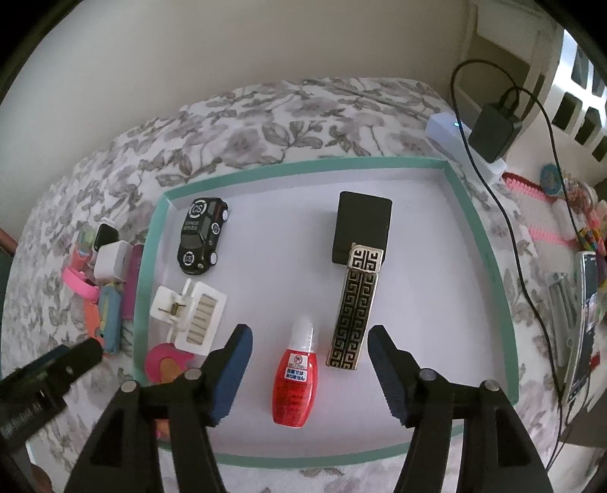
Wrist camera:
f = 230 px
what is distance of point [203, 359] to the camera roughly 0.160 m
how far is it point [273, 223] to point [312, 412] roughly 0.156 m
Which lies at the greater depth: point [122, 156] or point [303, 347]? point [122, 156]
